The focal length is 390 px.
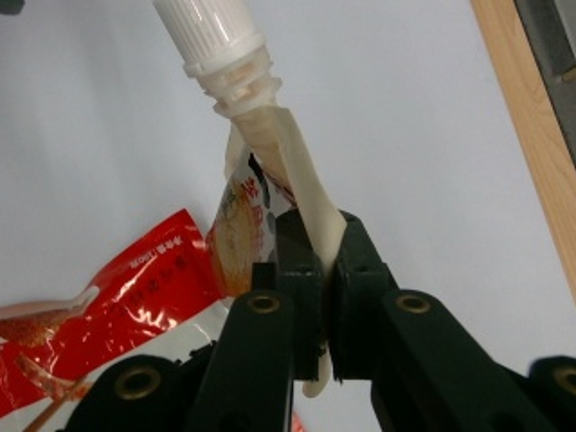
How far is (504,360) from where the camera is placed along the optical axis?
1.089ft

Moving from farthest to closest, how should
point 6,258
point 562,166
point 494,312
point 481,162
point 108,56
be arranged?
point 562,166 → point 481,162 → point 494,312 → point 108,56 → point 6,258

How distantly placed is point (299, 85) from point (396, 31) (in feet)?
0.39

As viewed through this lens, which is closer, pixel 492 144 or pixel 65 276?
pixel 65 276

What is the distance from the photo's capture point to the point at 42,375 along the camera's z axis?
0.22 metres

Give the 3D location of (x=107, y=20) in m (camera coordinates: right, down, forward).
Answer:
(-0.137, -0.148, 0.292)

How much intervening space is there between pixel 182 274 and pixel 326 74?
207 millimetres

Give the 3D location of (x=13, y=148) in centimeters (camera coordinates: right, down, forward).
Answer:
(-18.4, -4.5, 25.6)

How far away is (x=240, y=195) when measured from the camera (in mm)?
132

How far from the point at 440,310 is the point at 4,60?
0.32 m

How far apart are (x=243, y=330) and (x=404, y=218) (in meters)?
0.29

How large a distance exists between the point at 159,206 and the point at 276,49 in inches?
6.49

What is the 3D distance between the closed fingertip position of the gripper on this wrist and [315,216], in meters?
0.03

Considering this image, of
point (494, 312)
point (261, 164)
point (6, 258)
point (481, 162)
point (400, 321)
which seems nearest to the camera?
point (400, 321)

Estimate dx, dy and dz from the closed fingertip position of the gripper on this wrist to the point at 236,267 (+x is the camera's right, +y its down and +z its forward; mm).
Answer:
(-28, 13, 50)

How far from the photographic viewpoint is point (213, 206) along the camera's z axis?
0.29m

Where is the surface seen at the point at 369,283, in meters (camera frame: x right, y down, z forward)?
(0.016, 0.013, 0.077)

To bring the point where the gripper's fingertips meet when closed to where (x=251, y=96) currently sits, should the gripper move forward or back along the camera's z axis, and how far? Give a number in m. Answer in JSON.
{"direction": "back", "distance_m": 0.025}

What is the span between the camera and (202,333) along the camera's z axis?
256mm

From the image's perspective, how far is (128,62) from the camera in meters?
0.29

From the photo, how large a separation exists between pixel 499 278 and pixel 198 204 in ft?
0.88

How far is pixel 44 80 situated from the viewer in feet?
0.89

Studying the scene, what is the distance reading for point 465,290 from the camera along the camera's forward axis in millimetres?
334

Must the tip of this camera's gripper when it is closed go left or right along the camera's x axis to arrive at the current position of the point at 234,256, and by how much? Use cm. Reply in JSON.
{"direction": "left", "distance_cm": 2.8}

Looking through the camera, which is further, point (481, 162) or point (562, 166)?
point (562, 166)

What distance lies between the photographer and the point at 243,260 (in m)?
0.15

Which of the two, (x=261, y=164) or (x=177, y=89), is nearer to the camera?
(x=261, y=164)
